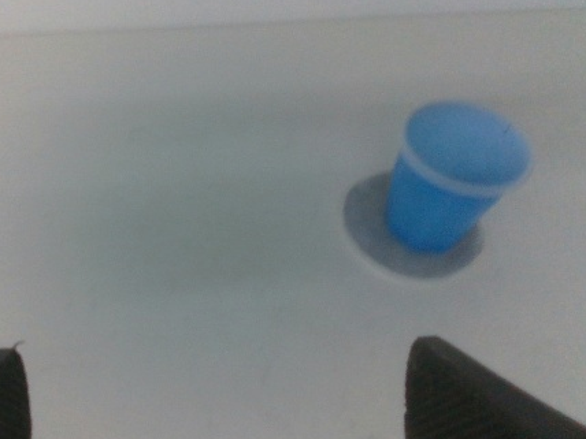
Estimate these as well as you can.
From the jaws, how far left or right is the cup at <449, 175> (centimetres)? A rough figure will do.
Something like 14 centimetres right.
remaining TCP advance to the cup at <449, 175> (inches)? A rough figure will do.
9 inches or so.
